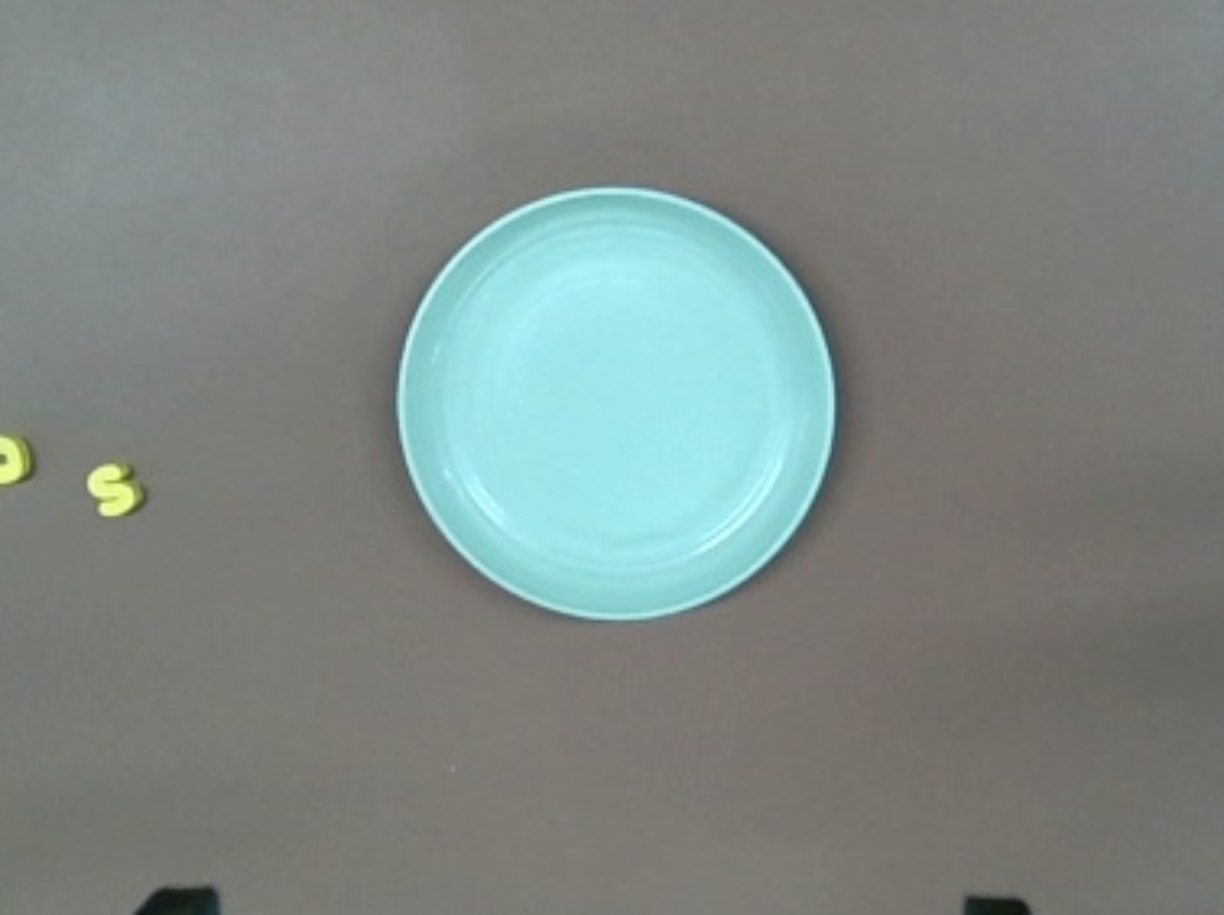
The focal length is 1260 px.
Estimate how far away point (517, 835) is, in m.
0.64
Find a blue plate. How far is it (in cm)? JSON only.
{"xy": [618, 397], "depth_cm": 59.3}
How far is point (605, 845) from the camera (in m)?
0.64
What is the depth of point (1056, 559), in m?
0.61
